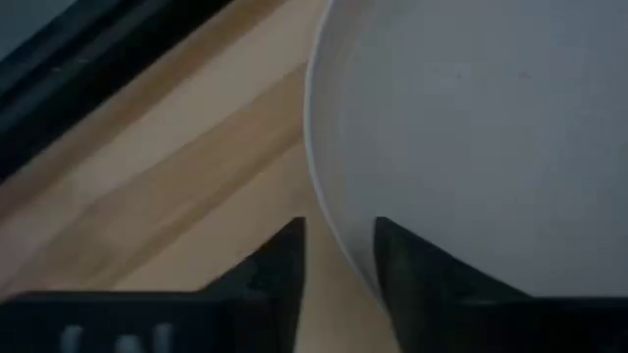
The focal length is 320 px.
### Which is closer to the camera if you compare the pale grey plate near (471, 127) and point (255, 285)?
Point (255, 285)

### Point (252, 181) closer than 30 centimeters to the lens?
Yes

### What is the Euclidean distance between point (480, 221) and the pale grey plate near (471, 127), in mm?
Around 33 millimeters

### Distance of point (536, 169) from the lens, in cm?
Around 10.8 centimeters

